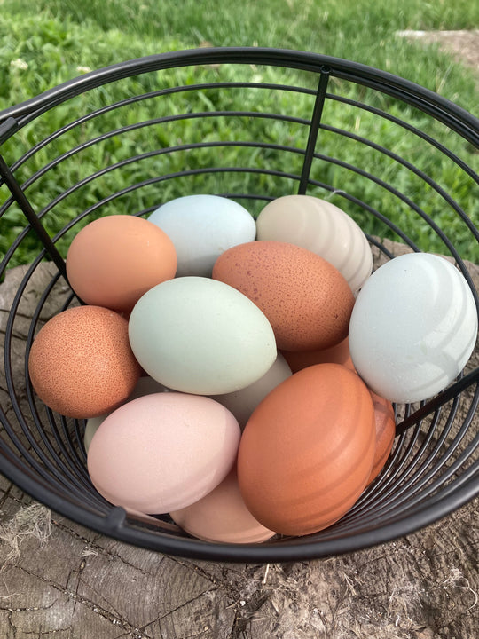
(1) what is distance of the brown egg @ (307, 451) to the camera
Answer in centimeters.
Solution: 25.6 centimeters
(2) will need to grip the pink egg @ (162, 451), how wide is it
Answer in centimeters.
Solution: 4.0 centimeters
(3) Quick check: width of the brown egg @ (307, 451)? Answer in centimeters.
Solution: 4.4 centimeters
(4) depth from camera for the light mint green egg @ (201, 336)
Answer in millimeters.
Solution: 273 millimeters
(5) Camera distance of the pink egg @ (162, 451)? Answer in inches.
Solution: 10.4 inches
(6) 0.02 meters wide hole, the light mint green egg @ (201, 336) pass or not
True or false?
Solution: false
